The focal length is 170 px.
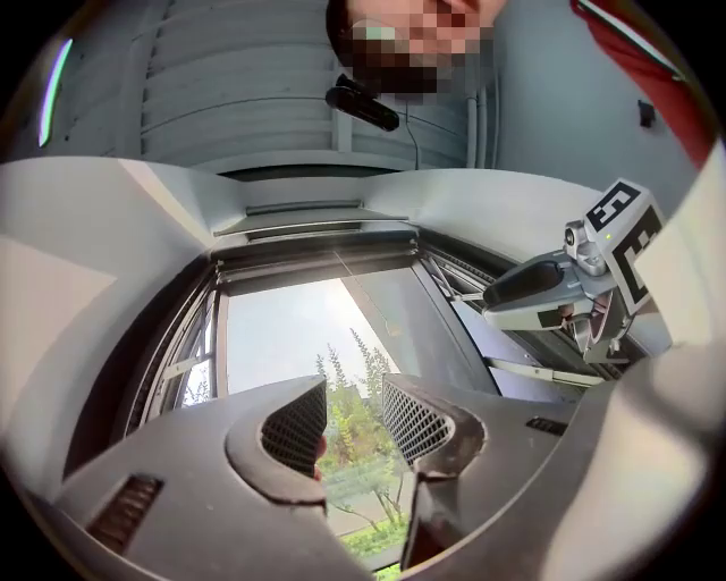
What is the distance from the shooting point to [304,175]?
1.062 metres

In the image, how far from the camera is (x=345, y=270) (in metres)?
0.555

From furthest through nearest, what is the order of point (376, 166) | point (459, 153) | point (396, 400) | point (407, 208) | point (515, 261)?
point (459, 153) → point (376, 166) → point (407, 208) → point (515, 261) → point (396, 400)

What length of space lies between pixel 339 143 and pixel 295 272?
1107 millimetres

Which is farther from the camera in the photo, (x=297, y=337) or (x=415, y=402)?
(x=297, y=337)

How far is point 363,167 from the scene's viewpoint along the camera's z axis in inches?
45.69

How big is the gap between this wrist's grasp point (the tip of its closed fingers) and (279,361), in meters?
0.350

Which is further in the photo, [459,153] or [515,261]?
[459,153]

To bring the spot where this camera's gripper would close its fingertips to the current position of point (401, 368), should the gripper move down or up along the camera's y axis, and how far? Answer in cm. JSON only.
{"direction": "down", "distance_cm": 15.0}

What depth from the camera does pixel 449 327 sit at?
0.508 meters

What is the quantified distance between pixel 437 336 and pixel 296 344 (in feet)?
1.331

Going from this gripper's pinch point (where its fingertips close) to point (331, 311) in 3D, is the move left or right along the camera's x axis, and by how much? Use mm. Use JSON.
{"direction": "left", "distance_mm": 90}

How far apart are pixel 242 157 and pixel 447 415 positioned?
4.695 feet

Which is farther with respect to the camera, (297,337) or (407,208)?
(407,208)

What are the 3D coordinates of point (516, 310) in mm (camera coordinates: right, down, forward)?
(141, 18, 123)

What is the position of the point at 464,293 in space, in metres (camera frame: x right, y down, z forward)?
(0.319, 0.010, 0.481)

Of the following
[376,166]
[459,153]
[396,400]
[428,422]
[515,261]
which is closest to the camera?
[428,422]

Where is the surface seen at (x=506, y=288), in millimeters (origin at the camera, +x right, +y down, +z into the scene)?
(166, -1, 161)

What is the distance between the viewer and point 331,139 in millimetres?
1094

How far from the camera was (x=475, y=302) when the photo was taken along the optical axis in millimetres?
444

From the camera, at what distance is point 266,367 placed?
355mm

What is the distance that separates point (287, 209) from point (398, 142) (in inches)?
47.46

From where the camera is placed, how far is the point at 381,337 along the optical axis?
46.1 cm

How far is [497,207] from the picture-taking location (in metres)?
0.357

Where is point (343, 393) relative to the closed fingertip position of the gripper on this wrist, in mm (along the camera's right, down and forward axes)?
(-48, 182, 246)

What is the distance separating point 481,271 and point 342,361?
1.382 feet

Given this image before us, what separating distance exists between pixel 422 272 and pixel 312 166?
3.587 feet
